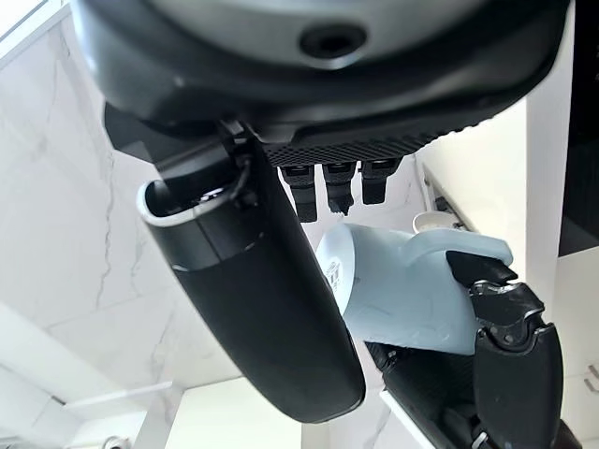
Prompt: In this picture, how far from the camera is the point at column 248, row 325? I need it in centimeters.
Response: The point at column 248, row 325 sits about 7.9 cm away.

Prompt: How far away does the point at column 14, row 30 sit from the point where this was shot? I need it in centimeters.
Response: It's roughly 67.1 cm from the lens.

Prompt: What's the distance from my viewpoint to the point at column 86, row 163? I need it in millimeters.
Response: I'd say 842 mm.

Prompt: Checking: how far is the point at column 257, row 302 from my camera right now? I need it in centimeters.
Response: Close to 7.6 cm.

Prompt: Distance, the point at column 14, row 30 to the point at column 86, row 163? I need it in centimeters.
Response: It comes to 34.2 cm.

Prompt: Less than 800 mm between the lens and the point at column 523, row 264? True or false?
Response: True.

